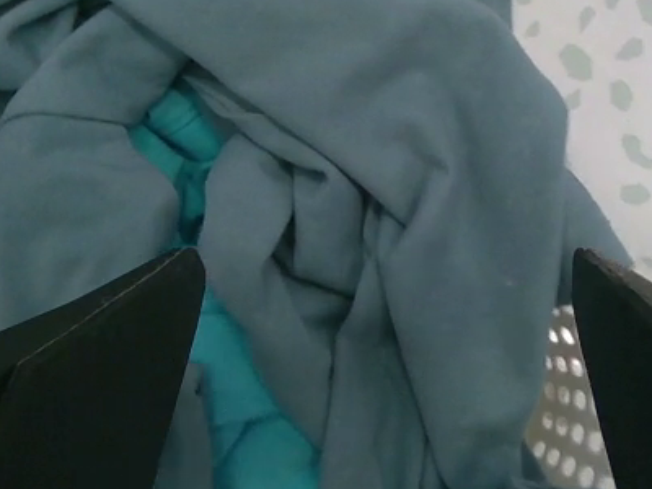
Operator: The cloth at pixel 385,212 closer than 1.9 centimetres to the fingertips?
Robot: Nope.
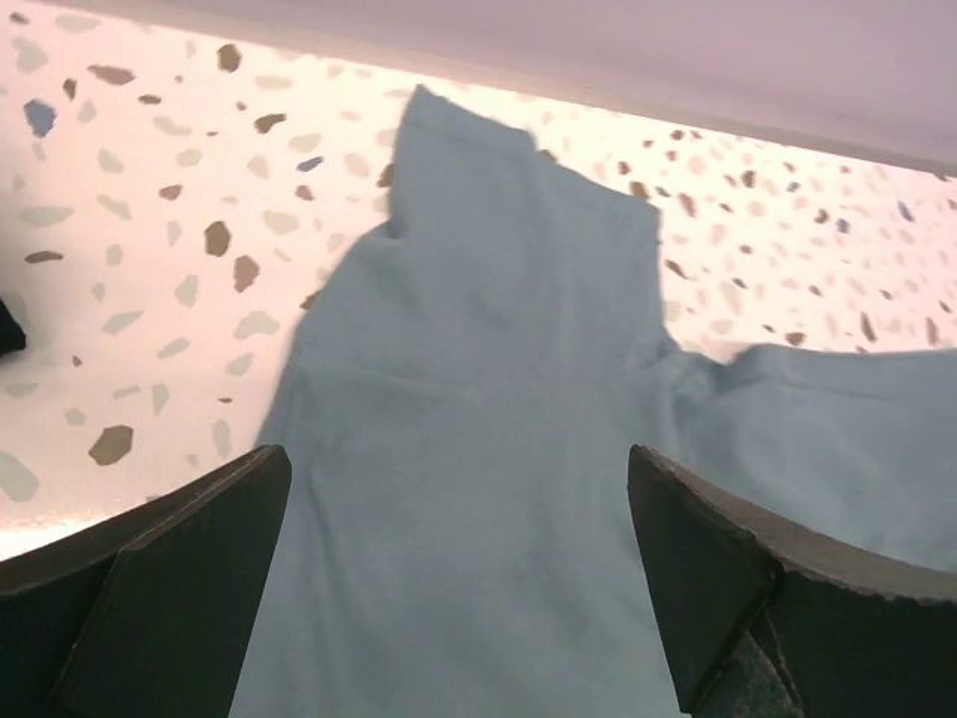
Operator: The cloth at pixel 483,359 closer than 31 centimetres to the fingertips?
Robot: Yep.
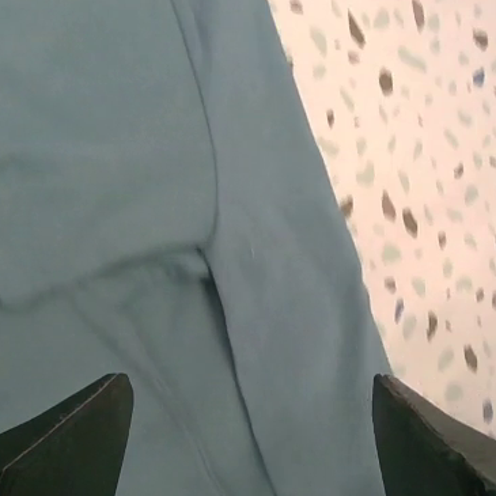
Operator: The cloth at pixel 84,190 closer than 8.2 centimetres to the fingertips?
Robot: Nope.
